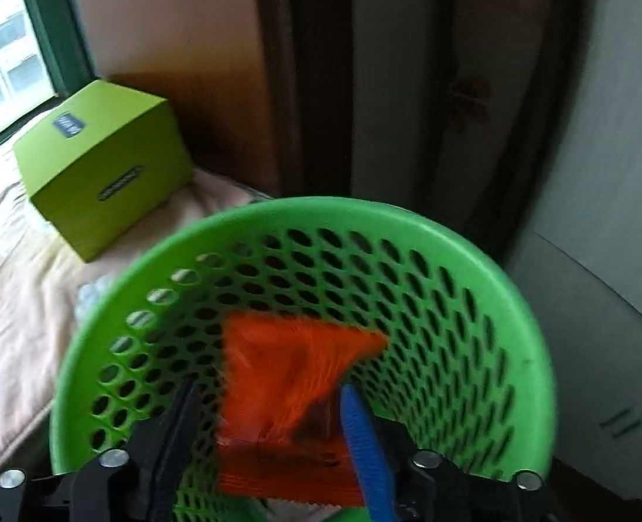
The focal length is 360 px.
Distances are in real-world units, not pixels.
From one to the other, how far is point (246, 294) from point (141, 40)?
268 mm

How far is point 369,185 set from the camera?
413mm

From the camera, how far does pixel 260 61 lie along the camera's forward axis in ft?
0.716

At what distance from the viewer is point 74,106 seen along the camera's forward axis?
1.000ft

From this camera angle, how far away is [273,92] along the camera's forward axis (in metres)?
0.237

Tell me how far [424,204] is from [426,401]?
1.342 ft

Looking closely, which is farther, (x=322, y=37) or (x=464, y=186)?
(x=464, y=186)

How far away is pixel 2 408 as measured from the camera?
0.172m

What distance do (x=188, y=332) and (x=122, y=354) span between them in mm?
65

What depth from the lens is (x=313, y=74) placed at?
9.57 inches

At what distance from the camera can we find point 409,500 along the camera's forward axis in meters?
0.066

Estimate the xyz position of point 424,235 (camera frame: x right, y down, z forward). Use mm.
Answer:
(68, -18, 229)

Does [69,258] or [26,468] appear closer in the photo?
[26,468]

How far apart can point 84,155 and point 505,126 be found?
0.498 metres

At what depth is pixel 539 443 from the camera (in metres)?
0.121

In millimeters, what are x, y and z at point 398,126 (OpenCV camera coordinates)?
(97, -164, 415)

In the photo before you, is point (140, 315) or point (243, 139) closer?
point (140, 315)

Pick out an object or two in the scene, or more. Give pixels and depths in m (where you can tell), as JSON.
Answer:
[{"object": "basket", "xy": [519, 330], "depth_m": 0.168}, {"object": "orange snack wrapper", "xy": [291, 406]}]
